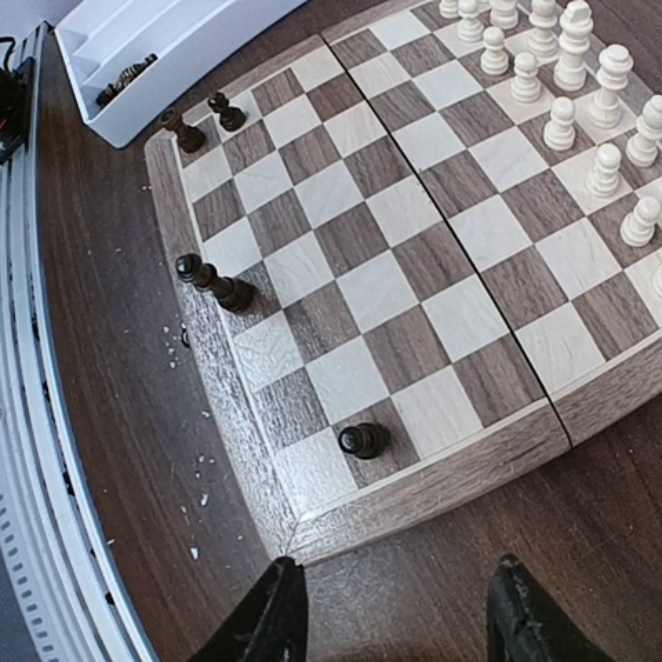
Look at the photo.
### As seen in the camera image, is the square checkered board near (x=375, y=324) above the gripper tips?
yes

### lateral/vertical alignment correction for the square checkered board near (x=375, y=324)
left 8 mm, then up 5 mm

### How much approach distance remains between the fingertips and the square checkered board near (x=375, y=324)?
129 mm

